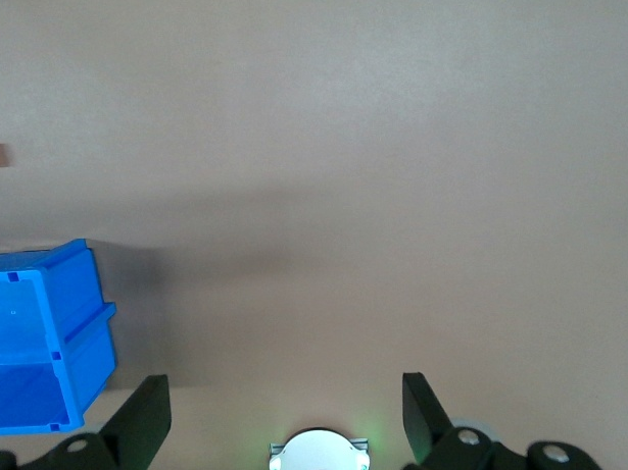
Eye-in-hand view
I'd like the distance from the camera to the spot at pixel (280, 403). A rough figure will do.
Approximately 73 cm.
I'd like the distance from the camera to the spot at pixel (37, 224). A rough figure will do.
Approximately 64 cm.
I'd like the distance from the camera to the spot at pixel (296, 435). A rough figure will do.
Approximately 74 cm.
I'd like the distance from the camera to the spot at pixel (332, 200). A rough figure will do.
Approximately 62 cm.
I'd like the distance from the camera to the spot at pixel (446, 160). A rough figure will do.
Approximately 60 cm.
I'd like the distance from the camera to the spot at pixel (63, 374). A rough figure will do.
Approximately 54 cm.
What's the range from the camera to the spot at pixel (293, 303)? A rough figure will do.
67 cm.
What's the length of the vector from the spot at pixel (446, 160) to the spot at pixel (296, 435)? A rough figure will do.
I'd say 56 cm.
